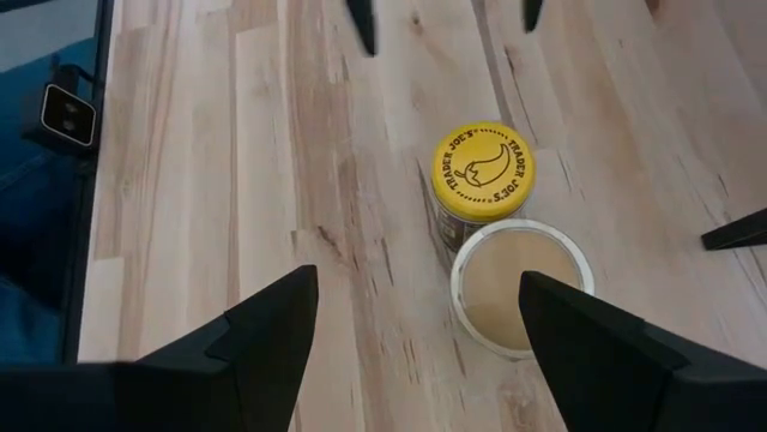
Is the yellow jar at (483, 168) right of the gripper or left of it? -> Right.
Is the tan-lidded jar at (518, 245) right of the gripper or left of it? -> Right.
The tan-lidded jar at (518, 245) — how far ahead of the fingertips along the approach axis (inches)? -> 2.3 in.
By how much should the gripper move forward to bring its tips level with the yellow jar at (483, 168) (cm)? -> 8.1 cm.
